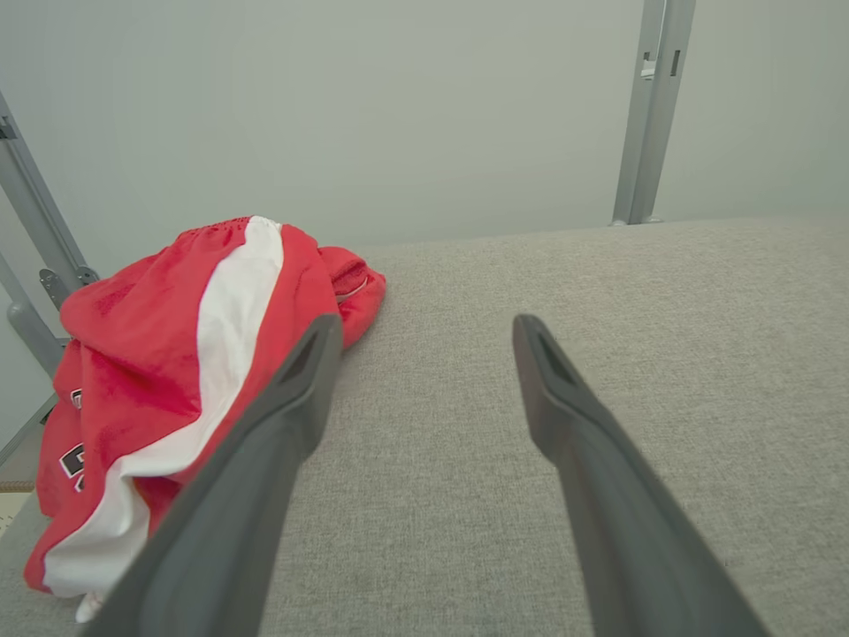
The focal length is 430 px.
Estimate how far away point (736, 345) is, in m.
0.265
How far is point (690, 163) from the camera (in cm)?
71.5
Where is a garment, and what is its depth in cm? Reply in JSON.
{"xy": [187, 326], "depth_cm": 21.4}
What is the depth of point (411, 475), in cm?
21.5
